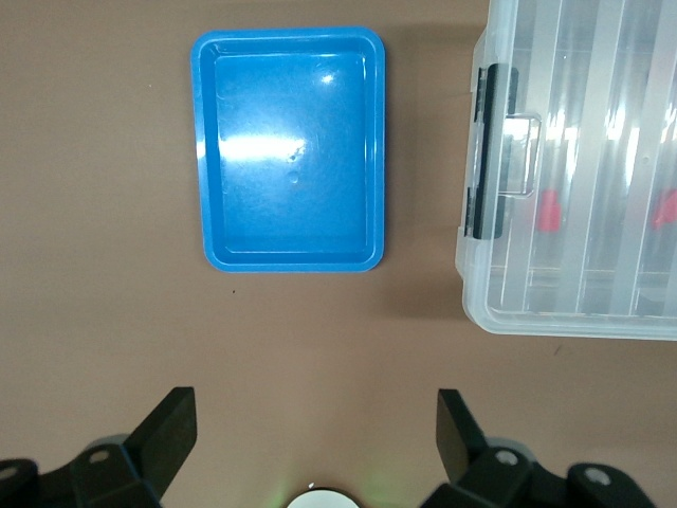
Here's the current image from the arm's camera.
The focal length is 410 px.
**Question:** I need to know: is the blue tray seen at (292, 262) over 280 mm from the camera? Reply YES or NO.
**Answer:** YES

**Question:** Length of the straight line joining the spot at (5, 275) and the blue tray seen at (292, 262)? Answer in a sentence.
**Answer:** A straight line from the spot at (5, 275) to the blue tray seen at (292, 262) would be 466 mm long.

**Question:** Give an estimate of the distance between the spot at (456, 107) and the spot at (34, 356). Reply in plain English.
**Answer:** Straight-line distance, the spot at (456, 107) to the spot at (34, 356): 779 mm.

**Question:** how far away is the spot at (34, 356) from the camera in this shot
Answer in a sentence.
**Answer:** From where the picture was taken, the spot at (34, 356) is about 676 mm away.

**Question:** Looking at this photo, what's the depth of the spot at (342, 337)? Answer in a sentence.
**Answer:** The spot at (342, 337) sits 655 mm from the camera.

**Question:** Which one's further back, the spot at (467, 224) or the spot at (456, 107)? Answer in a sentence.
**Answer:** Between the spot at (467, 224) and the spot at (456, 107), the more distant from the lens is the spot at (456, 107).

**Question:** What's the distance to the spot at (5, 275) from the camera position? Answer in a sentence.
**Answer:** Measured from the camera, the spot at (5, 275) is 650 mm away.

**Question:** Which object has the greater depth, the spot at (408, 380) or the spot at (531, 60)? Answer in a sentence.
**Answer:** Of the spot at (408, 380) and the spot at (531, 60), the one with the larger depth is the spot at (408, 380).

